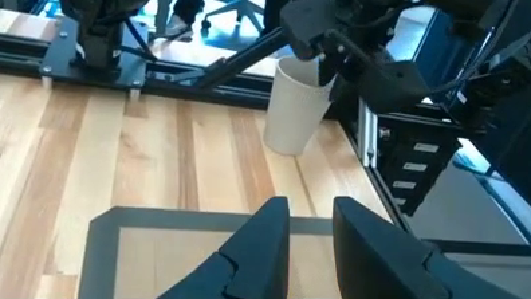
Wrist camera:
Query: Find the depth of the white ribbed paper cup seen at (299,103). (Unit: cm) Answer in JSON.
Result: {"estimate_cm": 52.7}
